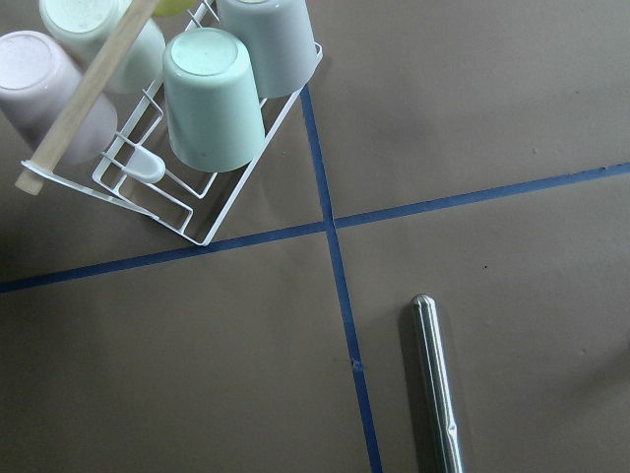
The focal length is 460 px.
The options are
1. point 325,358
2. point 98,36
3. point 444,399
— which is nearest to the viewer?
point 98,36

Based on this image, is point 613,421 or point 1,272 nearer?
point 613,421

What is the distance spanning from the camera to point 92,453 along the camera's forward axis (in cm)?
43.0

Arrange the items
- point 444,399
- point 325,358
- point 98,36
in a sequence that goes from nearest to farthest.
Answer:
point 98,36, point 444,399, point 325,358

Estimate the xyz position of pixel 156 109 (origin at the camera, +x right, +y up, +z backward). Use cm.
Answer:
(-15.9, 12.9, -45.8)

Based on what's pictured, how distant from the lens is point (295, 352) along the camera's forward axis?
0.429 m

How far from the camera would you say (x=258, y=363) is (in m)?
0.430

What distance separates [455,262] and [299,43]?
238 millimetres

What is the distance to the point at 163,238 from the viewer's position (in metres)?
0.446

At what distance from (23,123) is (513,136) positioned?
412 mm

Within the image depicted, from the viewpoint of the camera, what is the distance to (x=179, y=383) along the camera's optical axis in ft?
1.418

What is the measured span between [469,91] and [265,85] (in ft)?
0.689

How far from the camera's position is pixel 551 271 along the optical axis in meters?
0.424

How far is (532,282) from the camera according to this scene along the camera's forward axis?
1.390 ft

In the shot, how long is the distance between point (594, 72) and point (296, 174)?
0.303 metres

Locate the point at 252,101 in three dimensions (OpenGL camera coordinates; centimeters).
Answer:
(-4.5, 9.8, -32.7)

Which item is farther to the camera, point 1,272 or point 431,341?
point 1,272

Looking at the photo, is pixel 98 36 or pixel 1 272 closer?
pixel 98 36

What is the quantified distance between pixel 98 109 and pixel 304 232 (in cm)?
20.2

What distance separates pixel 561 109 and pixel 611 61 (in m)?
0.069

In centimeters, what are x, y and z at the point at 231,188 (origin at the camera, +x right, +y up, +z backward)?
(-8.2, 4.9, -44.7)

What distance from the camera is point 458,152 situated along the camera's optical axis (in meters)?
0.439

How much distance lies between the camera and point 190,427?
42.8 centimetres
